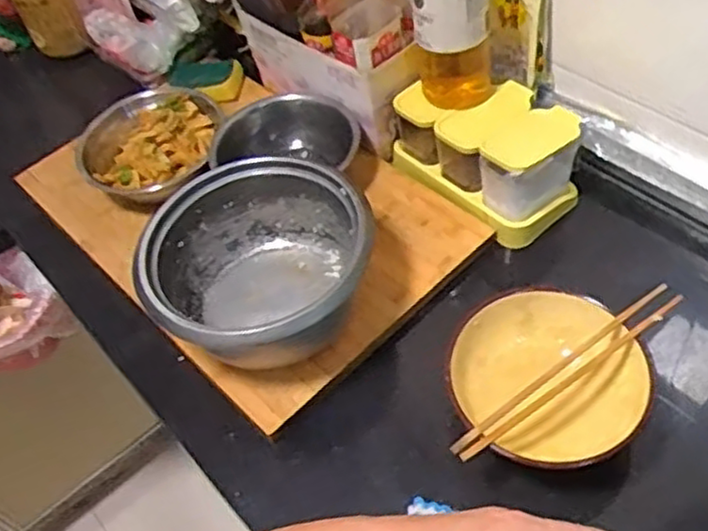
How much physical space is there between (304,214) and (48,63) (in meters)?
0.656

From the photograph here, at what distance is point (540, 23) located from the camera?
787mm

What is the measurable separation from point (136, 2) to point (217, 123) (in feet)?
0.851

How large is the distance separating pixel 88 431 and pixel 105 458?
6.6cm

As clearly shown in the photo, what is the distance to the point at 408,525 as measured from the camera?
371mm

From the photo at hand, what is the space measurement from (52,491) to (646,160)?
1.210 meters

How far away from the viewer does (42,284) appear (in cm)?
95.8

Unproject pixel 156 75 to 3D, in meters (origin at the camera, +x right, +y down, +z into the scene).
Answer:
(-0.279, -0.269, 1.034)

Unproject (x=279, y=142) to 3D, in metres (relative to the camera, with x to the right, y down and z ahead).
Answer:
(-0.093, -0.152, 0.902)

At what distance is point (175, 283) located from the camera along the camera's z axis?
0.776 m

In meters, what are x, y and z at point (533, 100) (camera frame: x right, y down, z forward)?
(0.198, -0.182, 0.804)

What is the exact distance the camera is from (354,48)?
797 mm

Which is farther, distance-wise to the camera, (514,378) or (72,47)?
(72,47)

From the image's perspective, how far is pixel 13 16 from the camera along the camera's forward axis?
113.1 centimetres

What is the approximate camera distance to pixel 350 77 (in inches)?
32.67

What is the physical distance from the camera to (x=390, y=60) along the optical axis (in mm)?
811

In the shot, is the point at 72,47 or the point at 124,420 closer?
the point at 72,47

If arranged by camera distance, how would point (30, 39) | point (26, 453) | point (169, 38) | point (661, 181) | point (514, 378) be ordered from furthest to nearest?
point (26, 453), point (30, 39), point (169, 38), point (661, 181), point (514, 378)

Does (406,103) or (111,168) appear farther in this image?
(111,168)

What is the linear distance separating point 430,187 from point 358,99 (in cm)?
13.3

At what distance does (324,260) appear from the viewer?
0.804m

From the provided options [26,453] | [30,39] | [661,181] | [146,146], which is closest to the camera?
[661,181]

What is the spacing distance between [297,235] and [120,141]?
294mm
